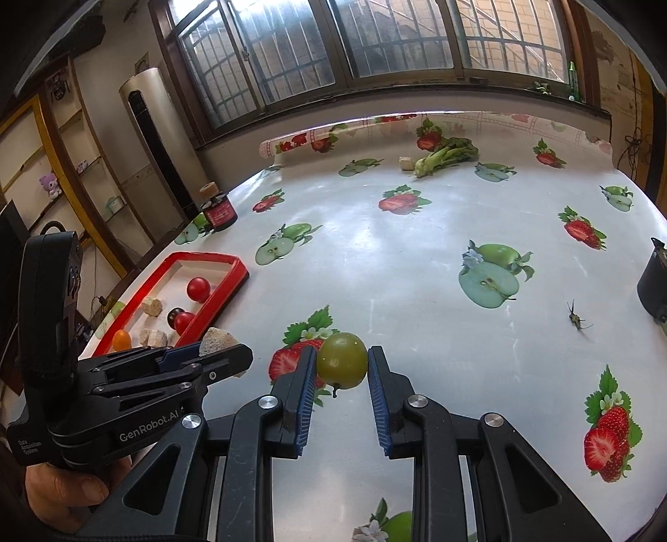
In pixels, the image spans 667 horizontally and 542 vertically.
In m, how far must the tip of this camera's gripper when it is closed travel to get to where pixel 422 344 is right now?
0.087

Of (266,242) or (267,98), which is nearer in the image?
(266,242)

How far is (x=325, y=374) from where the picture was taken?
113 millimetres

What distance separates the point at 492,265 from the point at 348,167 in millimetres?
378

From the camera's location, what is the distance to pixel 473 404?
145mm

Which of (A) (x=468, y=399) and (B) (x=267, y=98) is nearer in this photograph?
(A) (x=468, y=399)

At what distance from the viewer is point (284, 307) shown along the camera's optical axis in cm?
25.6

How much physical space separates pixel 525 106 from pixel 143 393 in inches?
54.45

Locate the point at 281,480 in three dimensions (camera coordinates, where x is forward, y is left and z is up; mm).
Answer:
(139, 41, -135)

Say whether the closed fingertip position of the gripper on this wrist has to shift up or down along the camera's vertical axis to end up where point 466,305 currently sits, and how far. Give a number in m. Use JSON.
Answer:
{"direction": "up", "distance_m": 0.021}

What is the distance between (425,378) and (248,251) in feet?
0.976

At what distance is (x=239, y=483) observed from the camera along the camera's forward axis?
0.145ft

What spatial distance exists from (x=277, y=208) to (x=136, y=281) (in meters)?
0.313

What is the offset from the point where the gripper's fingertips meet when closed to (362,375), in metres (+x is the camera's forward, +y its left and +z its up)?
(-0.016, -0.009, -0.004)

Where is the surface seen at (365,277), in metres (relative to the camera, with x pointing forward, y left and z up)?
(0.256, -0.025, 0.010)

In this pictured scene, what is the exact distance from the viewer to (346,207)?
0.368m

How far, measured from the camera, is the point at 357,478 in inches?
5.18

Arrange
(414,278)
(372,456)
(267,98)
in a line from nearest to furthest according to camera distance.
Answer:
1. (372,456)
2. (414,278)
3. (267,98)

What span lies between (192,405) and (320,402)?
102 mm

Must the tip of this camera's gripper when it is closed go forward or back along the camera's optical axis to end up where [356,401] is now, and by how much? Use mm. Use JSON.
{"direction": "forward", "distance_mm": 42}

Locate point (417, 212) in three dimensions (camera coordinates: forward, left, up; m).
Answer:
(0.312, -0.099, 0.097)

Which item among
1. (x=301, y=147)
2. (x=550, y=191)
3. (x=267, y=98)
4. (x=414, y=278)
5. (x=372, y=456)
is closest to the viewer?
(x=372, y=456)

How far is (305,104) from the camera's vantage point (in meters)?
1.170

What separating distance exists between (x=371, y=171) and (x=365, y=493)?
18.83 inches

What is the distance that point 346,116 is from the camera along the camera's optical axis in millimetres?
1156

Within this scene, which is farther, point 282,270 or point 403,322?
point 282,270

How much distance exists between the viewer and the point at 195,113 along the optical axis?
1.482 meters
